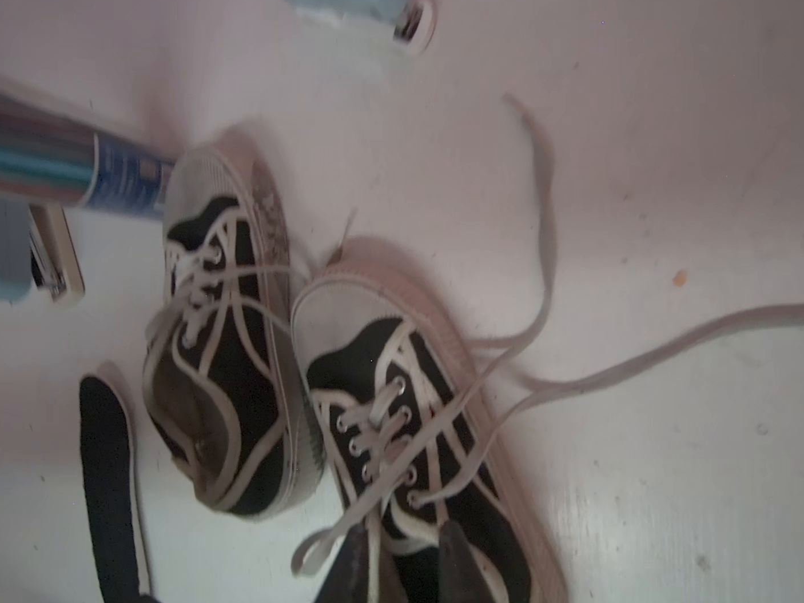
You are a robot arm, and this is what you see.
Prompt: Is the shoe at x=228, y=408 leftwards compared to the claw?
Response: yes

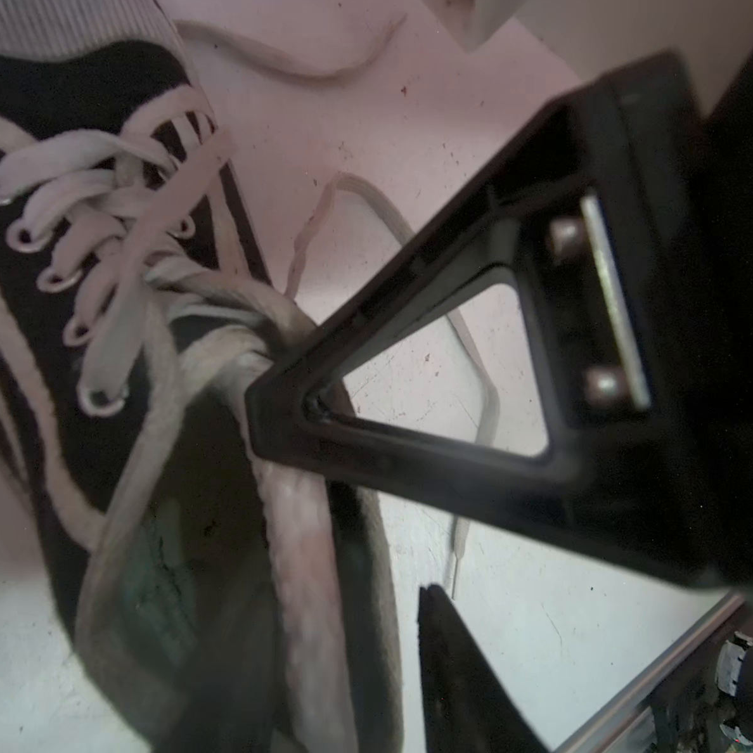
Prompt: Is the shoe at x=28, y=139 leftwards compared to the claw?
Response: yes

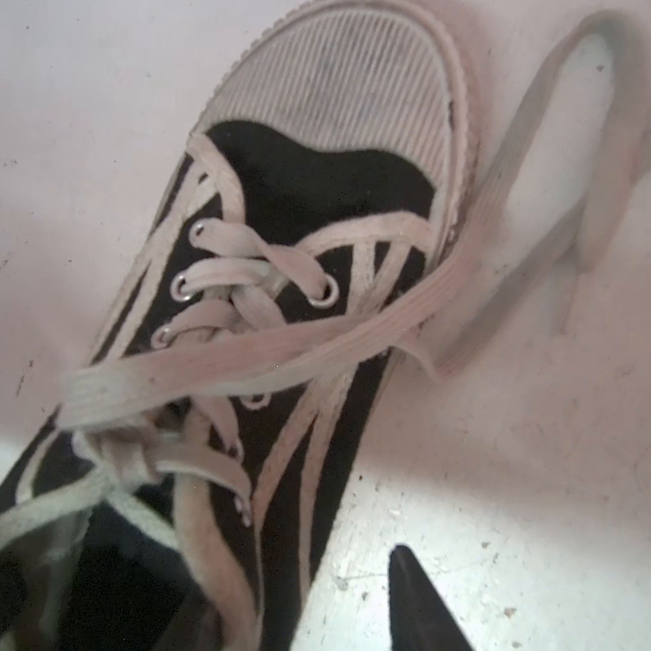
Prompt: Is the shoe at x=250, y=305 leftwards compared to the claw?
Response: yes

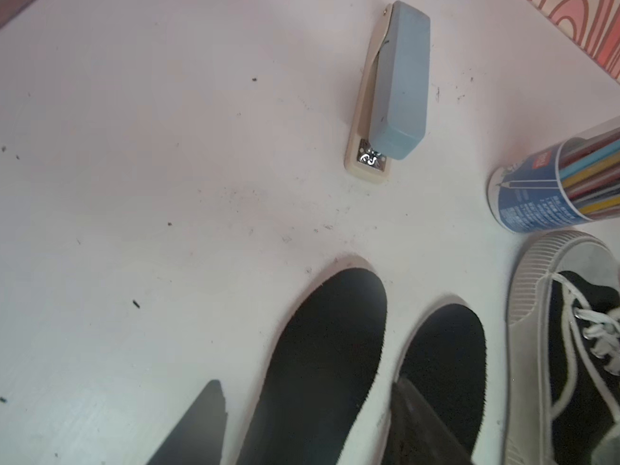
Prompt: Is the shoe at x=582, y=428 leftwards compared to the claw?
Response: no

